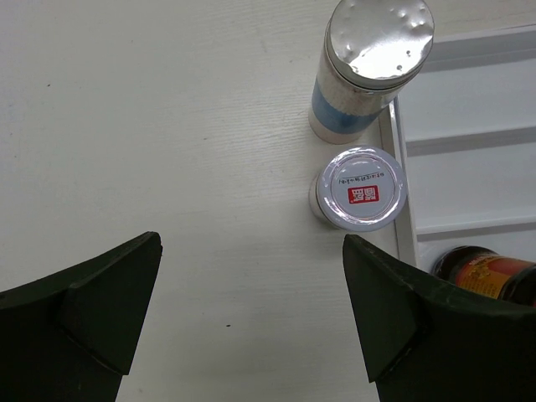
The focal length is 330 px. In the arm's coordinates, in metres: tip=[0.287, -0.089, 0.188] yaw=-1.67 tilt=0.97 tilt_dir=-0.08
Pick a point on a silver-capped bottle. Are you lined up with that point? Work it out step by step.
Silver-capped bottle: pixel (373, 68)
Going straight down, the gripper lands at: (264, 236)
Offset right in the image ≈ 0.065 m
Offset up in the image ≈ 0.093 m
Image right, in the arm's axes = (cos(yaw), sin(yaw)) = (cos(-1.67), sin(-1.67)) = (-0.099, -0.995)
Image up, in the arm's axes = (-sin(yaw), cos(yaw)) = (0.995, -0.099)
Move = offset right · image right + offset up · image up = 0.065 · (-0.099, -0.995) + 0.093 · (0.995, -0.099) = (0.086, -0.074) m
New position = tip + move = (0.287, -0.089) + (0.086, -0.074) = (0.373, -0.163) m
Distance to move = √(0.086² + (-0.074)²) = 0.113 m
Lined up (within 0.02 m)? 0.113 ≥ 0.02, so no
